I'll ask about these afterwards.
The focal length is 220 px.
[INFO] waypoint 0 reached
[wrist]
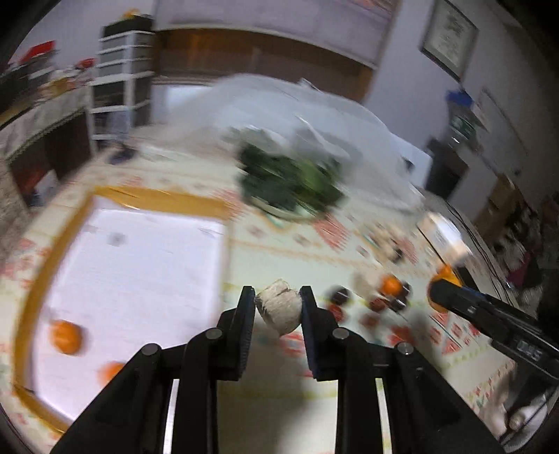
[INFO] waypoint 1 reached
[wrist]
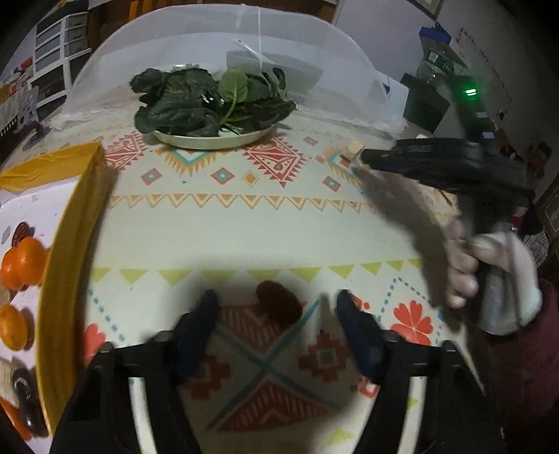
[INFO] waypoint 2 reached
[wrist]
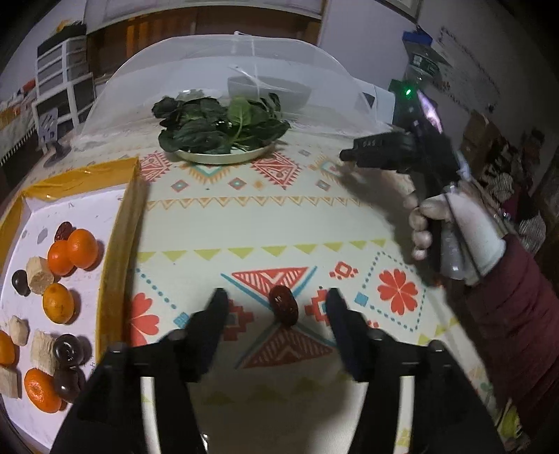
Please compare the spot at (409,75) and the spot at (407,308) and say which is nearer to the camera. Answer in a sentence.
Depth-wise, of the spot at (409,75) and the spot at (407,308), the nearer is the spot at (407,308).
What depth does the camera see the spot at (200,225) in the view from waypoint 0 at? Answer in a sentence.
The photo places the spot at (200,225) in the view from waypoint 0 at a depth of 0.290m.
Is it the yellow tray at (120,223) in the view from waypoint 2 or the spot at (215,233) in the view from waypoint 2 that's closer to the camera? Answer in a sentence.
Comparing the yellow tray at (120,223) in the view from waypoint 2 and the spot at (215,233) in the view from waypoint 2, the smaller distance from the camera belongs to the yellow tray at (120,223) in the view from waypoint 2.
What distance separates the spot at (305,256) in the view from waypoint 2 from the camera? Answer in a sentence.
The z-distance from the camera to the spot at (305,256) in the view from waypoint 2 is 0.197m.
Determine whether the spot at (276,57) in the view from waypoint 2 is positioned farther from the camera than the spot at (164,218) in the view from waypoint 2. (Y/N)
Y.
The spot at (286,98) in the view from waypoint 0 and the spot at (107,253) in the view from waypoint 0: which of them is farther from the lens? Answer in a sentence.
Of the spot at (286,98) in the view from waypoint 0 and the spot at (107,253) in the view from waypoint 0, the more distant from the viewpoint is the spot at (286,98) in the view from waypoint 0.
